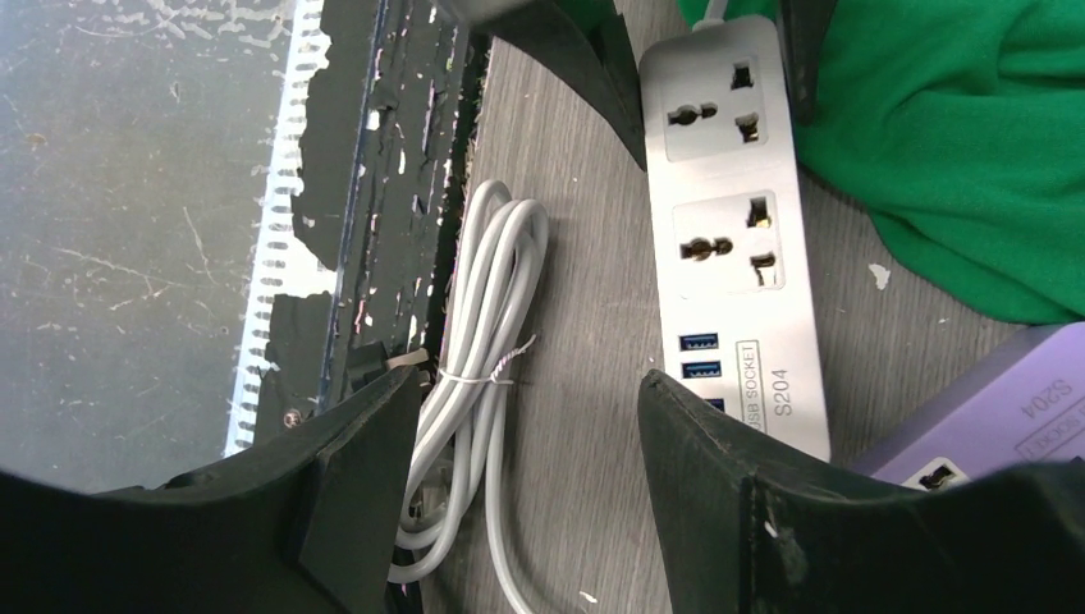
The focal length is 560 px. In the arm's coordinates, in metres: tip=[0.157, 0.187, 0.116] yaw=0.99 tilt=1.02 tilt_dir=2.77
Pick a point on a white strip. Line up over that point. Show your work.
White strip: pixel (288, 271)
Where the gripper would land: (605, 378)
Error right in the picture ≈ -0.188 m
Error up in the picture ≈ 0.063 m
Picture right, in the arm's axes = (cos(yaw), sin(yaw)) = (cos(0.99), sin(0.99)) = (0.549, 0.836)
Picture up, in the arm's axes = (-sin(yaw), cos(yaw)) = (-0.836, 0.549)
Move = error right * picture right + error up * picture up = -0.188 * (0.549, 0.836) + 0.063 * (-0.836, 0.549) = (-0.156, -0.123) m
Goal = tip + move = (0.157, 0.187) + (-0.156, -0.123) = (0.001, 0.064) m
Distance to move = sqrt((-0.156)^2 + (-0.123)^2) = 0.199 m
Lined up already (within 0.02 m)? 0.199 >= 0.02, so no
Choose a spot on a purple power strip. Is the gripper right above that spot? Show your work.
Purple power strip: pixel (1003, 421)
Where the gripper would land: (605, 378)
Error right in the picture ≈ 0.136 m
Error up in the picture ≈ -0.014 m
Picture right, in the arm's axes = (cos(yaw), sin(yaw)) = (cos(0.99), sin(0.99)) = (0.549, 0.836)
Picture up, in the arm's axes = (-sin(yaw), cos(yaw)) = (-0.836, 0.549)
Move = error right * picture right + error up * picture up = 0.136 * (0.549, 0.836) + (-0.014) * (-0.836, 0.549) = (0.086, 0.106) m
Goal = tip + move = (0.157, 0.187) + (0.086, 0.106) = (0.243, 0.293) m
Distance to move = sqrt(0.086^2 + 0.106^2) = 0.136 m
Lined up (within 0.02 m)? 0.136 >= 0.02, so no
